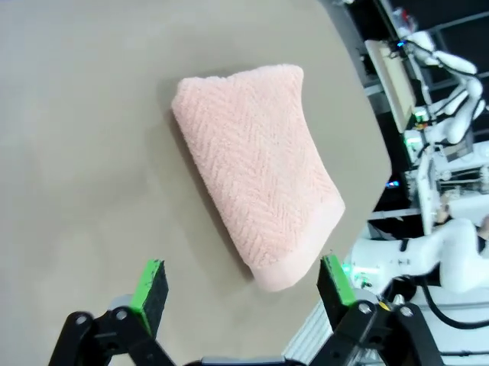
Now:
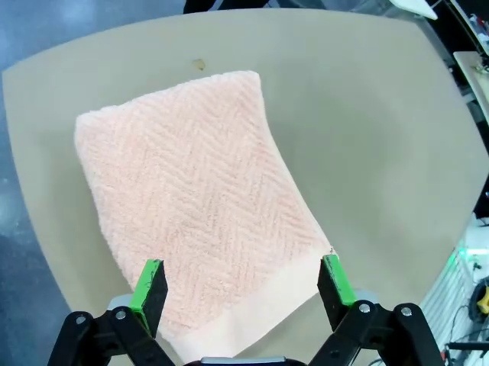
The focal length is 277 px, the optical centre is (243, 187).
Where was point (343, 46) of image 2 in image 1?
[174, 18]
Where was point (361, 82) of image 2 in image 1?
[188, 72]
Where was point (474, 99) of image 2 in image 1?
[381, 89]
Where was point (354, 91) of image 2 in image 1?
[169, 86]
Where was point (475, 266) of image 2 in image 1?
[364, 284]
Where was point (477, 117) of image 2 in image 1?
[382, 107]
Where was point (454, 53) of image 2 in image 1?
[366, 42]
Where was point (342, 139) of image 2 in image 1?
[121, 173]
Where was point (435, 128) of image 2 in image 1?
[313, 133]
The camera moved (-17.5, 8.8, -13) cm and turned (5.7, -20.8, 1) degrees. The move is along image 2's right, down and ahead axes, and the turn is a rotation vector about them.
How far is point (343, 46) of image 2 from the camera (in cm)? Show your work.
Match in image 1: (174, 18)
Lens distortion: too large to triangulate
Estimated depth ≈ 48.6 cm
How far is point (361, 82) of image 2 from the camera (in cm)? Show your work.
Match in image 1: (188, 72)
Lens distortion: too large to triangulate
Estimated depth ≈ 47.3 cm
